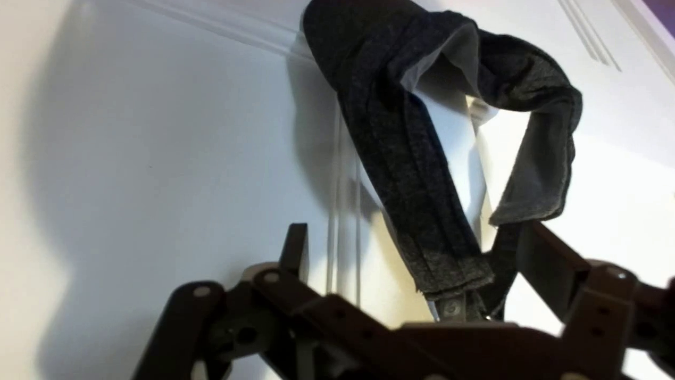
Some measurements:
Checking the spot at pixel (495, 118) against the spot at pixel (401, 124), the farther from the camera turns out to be the spot at pixel (495, 118).
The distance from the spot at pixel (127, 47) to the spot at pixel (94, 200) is 10.8 cm.
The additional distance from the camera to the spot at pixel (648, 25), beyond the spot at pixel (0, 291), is 49.5 cm.
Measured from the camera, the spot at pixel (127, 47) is 23.8 cm away.
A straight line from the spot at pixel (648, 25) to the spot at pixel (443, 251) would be 73.1 cm long.
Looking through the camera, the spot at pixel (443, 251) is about 17.9 cm away.
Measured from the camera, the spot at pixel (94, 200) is 18.4 cm away.
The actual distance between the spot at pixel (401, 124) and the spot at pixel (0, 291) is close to 18.5 cm.
